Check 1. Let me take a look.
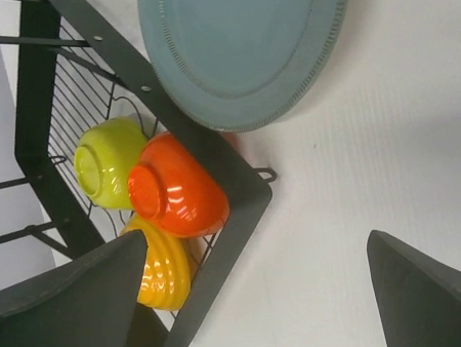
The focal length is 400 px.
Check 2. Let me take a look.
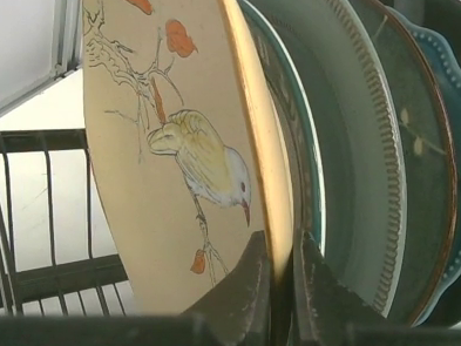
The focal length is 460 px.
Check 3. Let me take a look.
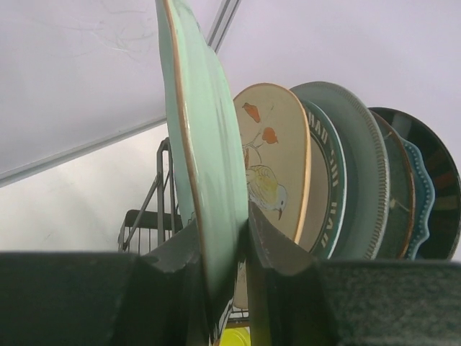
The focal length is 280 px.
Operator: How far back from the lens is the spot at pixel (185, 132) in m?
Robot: 0.097 m
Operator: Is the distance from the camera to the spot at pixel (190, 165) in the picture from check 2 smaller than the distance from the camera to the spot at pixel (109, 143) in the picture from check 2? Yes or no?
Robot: yes
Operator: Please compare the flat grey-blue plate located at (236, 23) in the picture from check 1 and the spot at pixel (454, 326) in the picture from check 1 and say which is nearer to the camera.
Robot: the spot at pixel (454, 326) in the picture from check 1
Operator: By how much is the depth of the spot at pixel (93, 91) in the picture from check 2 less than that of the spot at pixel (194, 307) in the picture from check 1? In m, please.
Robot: 0.142 m
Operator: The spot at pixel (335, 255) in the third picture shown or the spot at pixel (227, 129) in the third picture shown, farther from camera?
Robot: the spot at pixel (335, 255) in the third picture shown
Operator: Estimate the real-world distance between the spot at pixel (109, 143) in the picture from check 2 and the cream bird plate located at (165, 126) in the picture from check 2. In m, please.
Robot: 0.068 m
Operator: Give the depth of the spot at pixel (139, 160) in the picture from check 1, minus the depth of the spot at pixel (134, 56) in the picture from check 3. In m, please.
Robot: -0.189 m
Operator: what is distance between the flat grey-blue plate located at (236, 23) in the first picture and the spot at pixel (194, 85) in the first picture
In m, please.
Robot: 0.063 m
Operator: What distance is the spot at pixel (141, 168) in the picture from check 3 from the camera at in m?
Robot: 0.611 m
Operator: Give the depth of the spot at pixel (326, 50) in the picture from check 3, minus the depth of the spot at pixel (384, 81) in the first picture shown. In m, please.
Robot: 0.323 m
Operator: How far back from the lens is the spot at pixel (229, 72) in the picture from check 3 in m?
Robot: 0.739 m
